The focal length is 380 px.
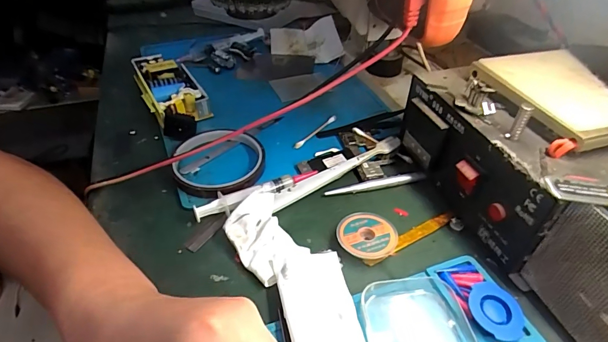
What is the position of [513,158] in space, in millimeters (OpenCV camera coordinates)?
(136, -8, 247)

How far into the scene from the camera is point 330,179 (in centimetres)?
34.4

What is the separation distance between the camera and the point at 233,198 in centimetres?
31.7

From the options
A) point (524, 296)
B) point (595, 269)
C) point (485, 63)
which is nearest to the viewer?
point (595, 269)

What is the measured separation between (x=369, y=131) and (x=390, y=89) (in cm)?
7.4

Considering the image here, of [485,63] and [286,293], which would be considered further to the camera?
[485,63]

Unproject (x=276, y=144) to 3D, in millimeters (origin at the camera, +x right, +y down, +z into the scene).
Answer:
(-28, -27, 392)

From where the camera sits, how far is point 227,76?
19.40 inches

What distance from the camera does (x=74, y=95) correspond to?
865 mm

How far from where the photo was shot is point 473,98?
280 millimetres

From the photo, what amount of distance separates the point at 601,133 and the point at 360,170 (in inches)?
7.09

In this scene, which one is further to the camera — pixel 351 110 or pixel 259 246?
pixel 351 110

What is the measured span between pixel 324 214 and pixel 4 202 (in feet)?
0.751

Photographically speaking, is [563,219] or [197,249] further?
[197,249]

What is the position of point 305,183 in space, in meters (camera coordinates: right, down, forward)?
(0.001, 0.011, 0.337)

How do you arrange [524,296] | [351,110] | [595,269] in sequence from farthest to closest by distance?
[351,110], [524,296], [595,269]

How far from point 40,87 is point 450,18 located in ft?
3.059

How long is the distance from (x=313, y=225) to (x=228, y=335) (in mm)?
158

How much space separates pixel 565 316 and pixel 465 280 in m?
0.062

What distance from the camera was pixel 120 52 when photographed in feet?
1.911

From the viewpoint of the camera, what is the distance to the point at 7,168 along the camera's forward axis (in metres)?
0.293

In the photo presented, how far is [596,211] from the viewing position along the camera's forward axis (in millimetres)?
209

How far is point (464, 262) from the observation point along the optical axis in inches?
11.07
